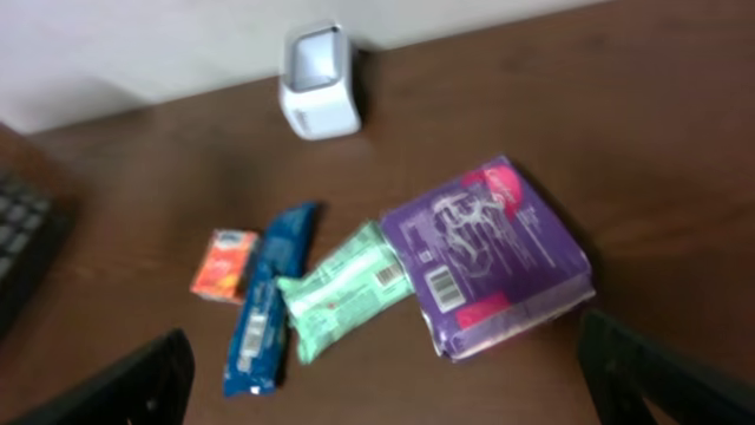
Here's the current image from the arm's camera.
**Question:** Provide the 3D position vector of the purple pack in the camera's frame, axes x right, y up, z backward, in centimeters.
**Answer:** (8.6, -3.5, -27.4)

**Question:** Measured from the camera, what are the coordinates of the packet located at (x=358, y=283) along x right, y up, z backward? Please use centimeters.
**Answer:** (-1.4, -6.3, -33.0)

